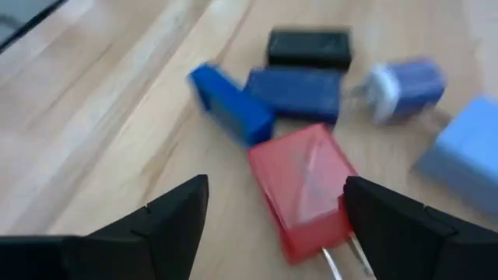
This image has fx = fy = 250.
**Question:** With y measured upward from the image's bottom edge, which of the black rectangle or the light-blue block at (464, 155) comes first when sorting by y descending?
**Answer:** The black rectangle.

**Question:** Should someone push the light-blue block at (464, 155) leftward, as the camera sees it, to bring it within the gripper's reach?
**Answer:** Yes.

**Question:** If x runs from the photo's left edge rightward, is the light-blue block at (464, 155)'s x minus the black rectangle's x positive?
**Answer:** Yes.

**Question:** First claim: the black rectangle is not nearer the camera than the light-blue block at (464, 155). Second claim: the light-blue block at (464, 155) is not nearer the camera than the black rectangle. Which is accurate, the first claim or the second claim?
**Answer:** The first claim.

